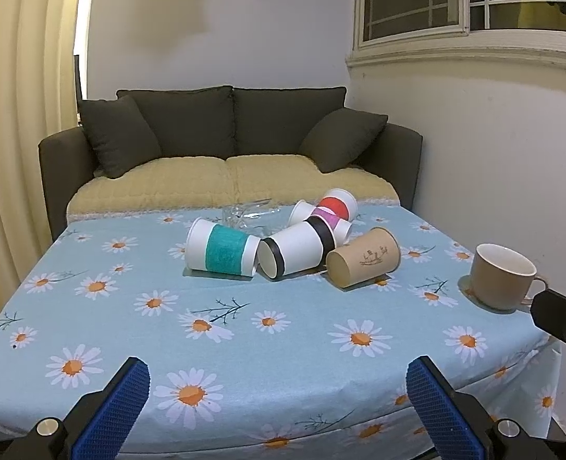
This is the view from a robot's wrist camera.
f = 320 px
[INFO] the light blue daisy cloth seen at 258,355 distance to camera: 29 centimetres
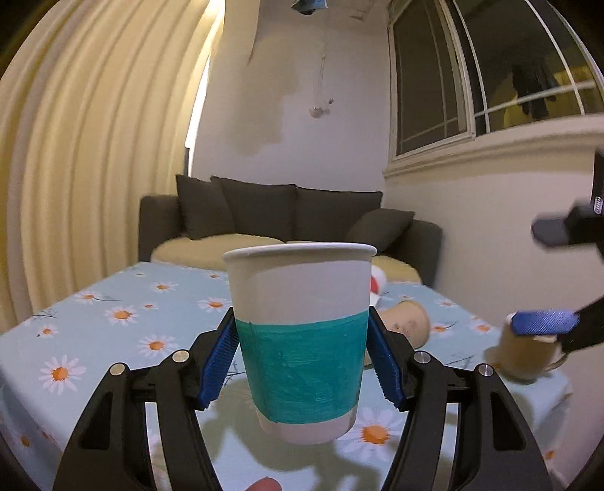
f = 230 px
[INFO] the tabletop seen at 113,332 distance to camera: 21 centimetres
